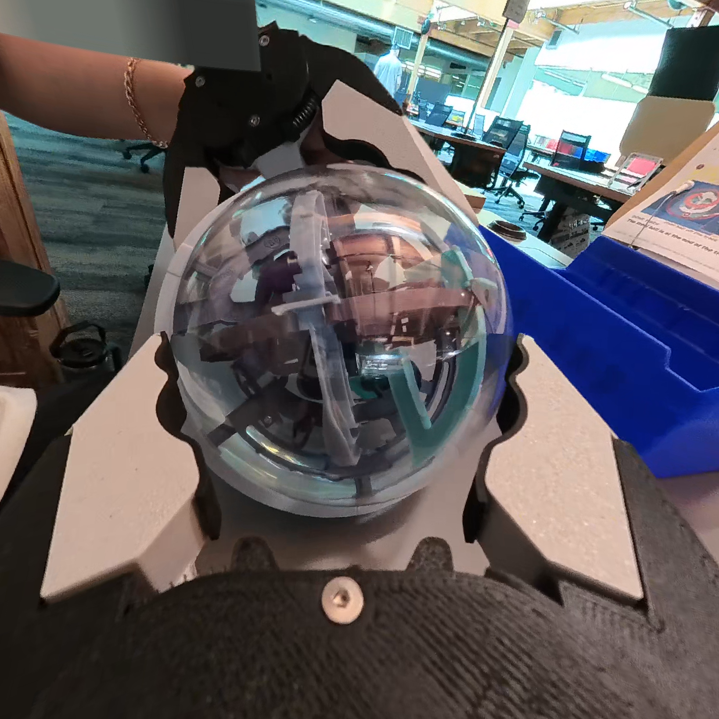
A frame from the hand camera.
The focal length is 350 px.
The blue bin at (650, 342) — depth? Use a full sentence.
The estimated depth of the blue bin at (650, 342) from the camera is 21.7cm.
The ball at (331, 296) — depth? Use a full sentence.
The estimated depth of the ball at (331, 296) from the camera is 10.9cm.
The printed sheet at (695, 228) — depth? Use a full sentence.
The estimated depth of the printed sheet at (695, 228) from the camera is 39.9cm.
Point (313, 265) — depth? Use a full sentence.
The estimated depth of point (313, 265) from the camera is 11.2cm.
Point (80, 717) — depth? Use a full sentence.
The estimated depth of point (80, 717) from the camera is 3.9cm.
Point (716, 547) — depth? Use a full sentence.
The estimated depth of point (716, 547) from the camera is 24.1cm.
